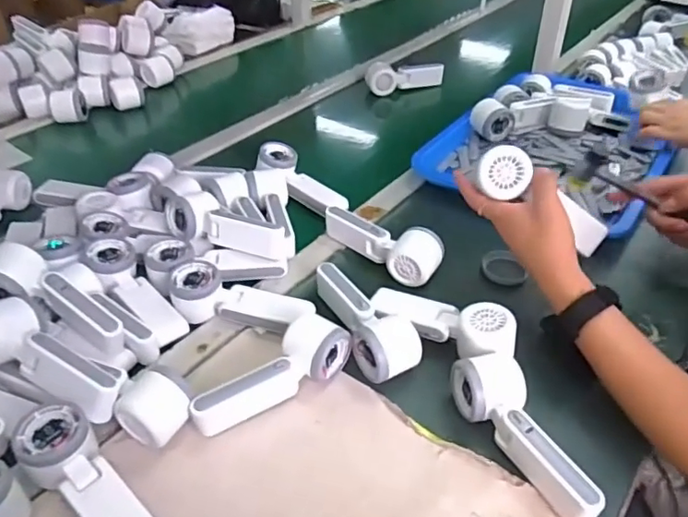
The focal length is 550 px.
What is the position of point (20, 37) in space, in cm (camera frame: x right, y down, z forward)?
(-66.1, -45.2, 113.1)

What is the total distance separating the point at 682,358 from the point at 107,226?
2.315 feet

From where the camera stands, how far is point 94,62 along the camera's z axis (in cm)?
116.4

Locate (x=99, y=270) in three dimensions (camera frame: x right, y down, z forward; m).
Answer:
(-0.293, 0.015, 0.663)

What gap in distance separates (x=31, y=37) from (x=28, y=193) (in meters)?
0.483

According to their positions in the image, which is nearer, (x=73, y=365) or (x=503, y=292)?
(x=73, y=365)

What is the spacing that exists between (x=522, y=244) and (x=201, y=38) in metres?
1.070

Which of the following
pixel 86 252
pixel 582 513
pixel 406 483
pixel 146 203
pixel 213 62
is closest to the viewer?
pixel 582 513

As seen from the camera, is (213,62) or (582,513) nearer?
(582,513)

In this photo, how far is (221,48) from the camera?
1390 millimetres

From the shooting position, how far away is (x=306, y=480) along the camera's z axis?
19.39 inches

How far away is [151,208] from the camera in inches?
31.51

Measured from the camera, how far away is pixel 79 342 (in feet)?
1.961

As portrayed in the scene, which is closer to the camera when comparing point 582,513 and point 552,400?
point 582,513

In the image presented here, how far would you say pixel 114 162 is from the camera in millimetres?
1221

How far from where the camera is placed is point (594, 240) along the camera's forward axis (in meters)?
0.619

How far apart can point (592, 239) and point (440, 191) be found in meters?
0.282

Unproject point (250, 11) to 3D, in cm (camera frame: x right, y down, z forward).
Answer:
(-26.0, -68.6, 153.9)

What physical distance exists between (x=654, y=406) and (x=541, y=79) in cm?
72.6

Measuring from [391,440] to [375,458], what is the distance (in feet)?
0.079

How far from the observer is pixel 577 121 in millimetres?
927

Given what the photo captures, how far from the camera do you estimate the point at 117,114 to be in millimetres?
1160

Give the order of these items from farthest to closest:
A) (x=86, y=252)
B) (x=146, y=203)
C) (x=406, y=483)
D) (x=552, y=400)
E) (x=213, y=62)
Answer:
(x=213, y=62) → (x=146, y=203) → (x=86, y=252) → (x=552, y=400) → (x=406, y=483)
